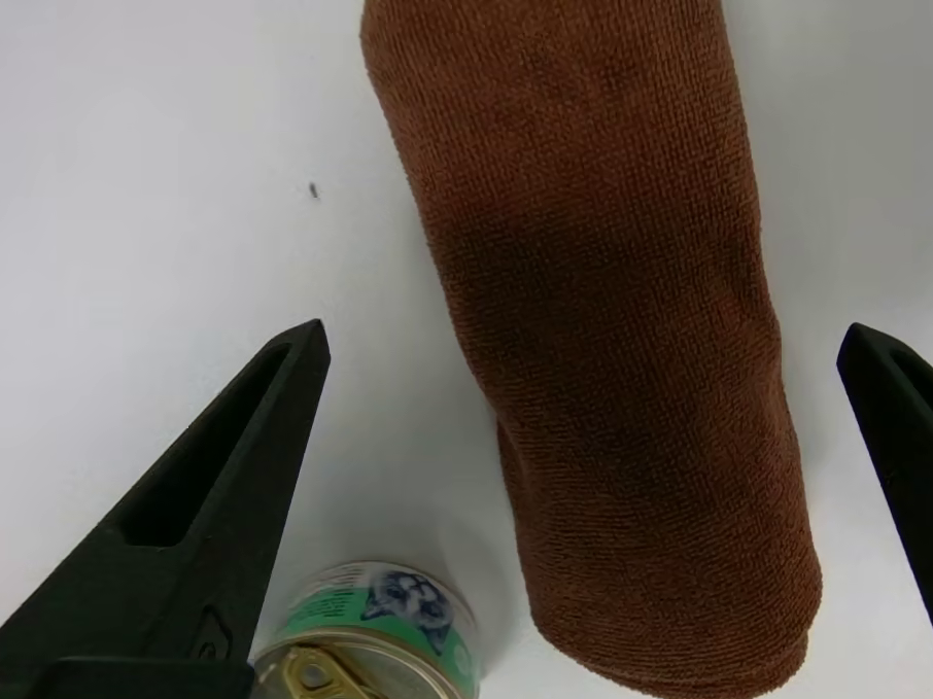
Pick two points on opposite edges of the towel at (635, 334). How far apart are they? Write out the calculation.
True span ≈ 6.0 cm
Edge pixels: (470, 368), (772, 307)
Apparent span = √((772 - 470)² + (368 - 307)²) = 308 px
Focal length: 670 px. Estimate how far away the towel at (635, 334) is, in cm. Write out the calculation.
Depth = focal length · true span / apparent span = 670 · 6.0 / 308 = 13.1 cm
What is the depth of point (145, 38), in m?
0.158
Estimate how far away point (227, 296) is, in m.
0.175
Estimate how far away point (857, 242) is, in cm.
16.6
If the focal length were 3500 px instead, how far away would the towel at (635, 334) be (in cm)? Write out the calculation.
Depth = focal length · true span / apparent span = 3500 · 6.0 / 308 = 68.2 cm
